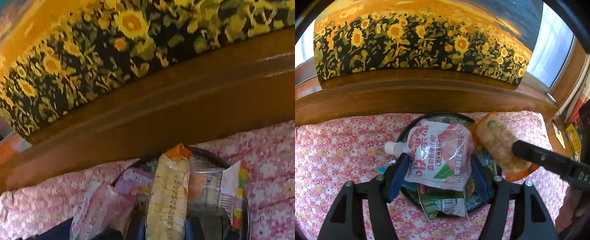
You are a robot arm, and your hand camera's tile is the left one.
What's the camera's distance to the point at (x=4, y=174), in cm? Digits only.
40.0
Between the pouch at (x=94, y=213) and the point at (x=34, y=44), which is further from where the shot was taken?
point at (x=34, y=44)
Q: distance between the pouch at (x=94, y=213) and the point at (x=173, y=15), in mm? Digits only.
176
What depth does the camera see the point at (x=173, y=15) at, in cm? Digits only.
20.1
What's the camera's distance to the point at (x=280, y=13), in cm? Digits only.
17.0
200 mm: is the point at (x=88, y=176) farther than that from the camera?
yes
